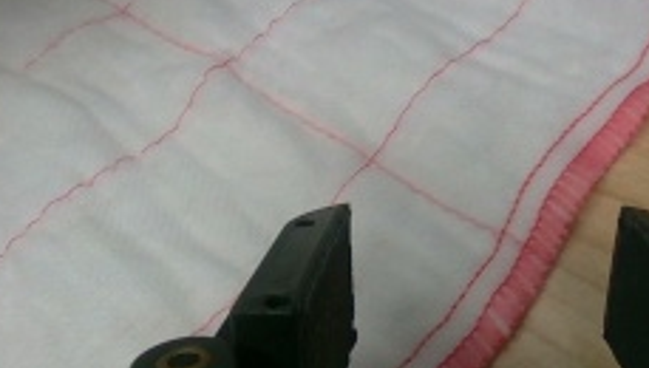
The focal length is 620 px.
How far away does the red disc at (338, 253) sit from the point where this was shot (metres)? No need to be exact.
not found
